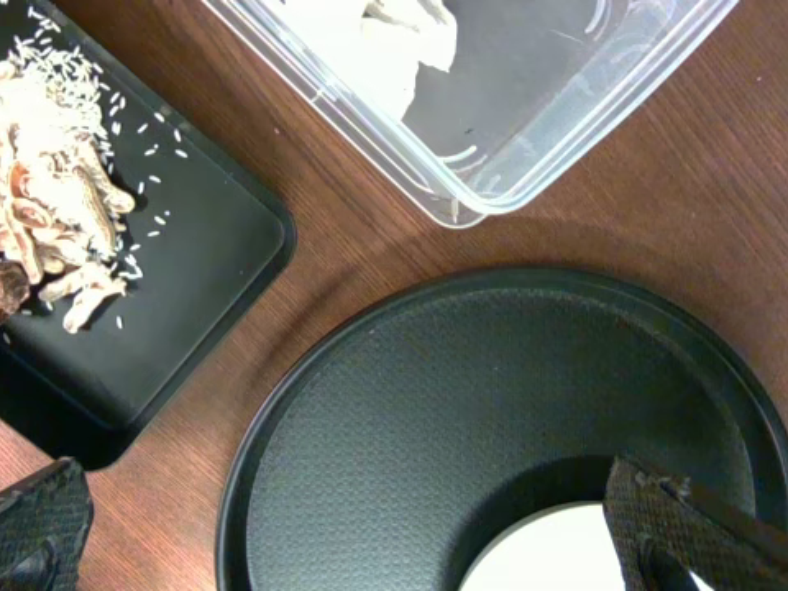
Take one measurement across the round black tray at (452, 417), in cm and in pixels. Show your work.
Actual size: about 32.1 cm
Opposite edges: (235, 465), (759, 385)
Apparent size = sqrt((759 - 235)^2 + (465 - 385)^2) = 530 px
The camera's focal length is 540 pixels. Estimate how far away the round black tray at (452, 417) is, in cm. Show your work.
Distance from the camera = focal length * actual size / apparent size = 540 * 32.1 / 530 = 32.7 cm
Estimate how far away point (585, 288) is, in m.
0.315
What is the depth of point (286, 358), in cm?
32.5
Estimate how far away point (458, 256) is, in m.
0.322
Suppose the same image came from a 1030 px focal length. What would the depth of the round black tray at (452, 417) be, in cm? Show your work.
Distance from the camera = focal length * actual size / apparent size = 1030 * 32.1 / 530 = 62.4 cm
